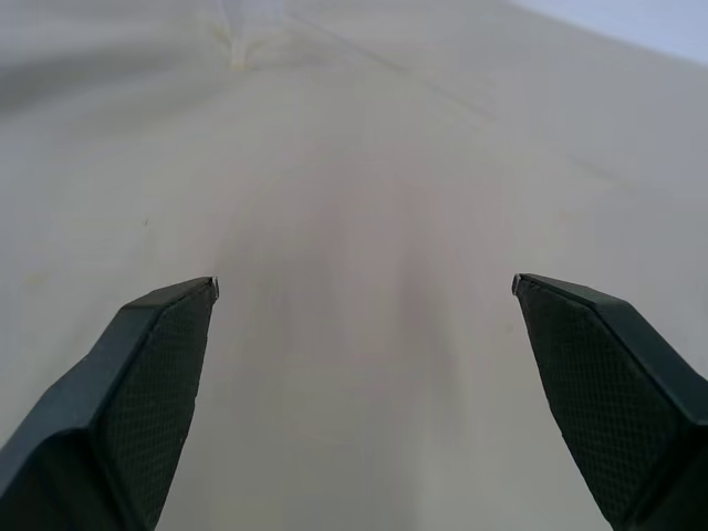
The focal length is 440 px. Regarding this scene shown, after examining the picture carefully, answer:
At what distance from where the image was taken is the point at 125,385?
61mm

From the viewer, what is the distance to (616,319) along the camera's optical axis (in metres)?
0.070

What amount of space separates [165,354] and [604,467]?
0.243ft

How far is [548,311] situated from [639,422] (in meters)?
0.029

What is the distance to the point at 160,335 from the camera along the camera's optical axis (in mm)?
71

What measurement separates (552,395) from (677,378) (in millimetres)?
28

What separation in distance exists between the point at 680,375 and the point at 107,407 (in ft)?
0.259

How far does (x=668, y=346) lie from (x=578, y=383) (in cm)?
1.6

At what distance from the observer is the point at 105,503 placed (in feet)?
0.198

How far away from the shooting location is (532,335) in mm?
96

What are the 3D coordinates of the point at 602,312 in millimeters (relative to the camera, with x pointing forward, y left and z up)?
(72, -42, -8)

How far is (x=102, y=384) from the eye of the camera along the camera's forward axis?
59mm

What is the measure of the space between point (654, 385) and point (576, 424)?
0.83 inches

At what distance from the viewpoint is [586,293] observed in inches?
3.11

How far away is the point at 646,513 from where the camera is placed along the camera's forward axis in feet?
0.205

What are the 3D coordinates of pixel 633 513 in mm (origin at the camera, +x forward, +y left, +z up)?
(65, -43, -37)

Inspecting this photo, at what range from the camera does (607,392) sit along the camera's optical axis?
0.069 metres

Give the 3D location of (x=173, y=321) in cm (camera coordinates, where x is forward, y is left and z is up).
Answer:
(7.6, 3.1, -1.0)
